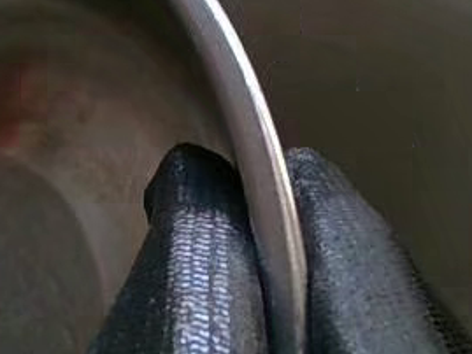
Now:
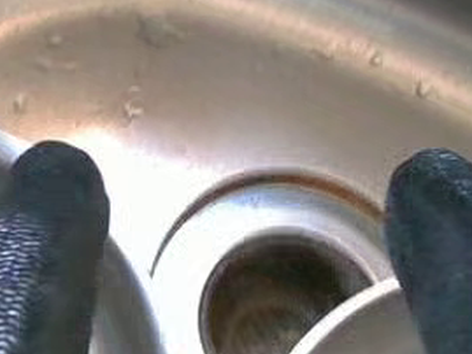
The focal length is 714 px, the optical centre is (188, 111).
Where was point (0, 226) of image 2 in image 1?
on the gripper
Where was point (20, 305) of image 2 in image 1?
on the gripper
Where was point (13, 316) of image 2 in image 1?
on the gripper
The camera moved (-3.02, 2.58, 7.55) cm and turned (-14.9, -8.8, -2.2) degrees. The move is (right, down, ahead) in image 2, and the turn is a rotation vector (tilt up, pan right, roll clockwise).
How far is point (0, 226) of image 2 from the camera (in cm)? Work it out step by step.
Match in image 1: it moves with the camera, so can't triangulate
Depth ≈ 7.4 cm
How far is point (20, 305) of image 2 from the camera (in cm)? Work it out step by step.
Match in image 1: it moves with the camera, so can't triangulate
Depth ≈ 6.4 cm
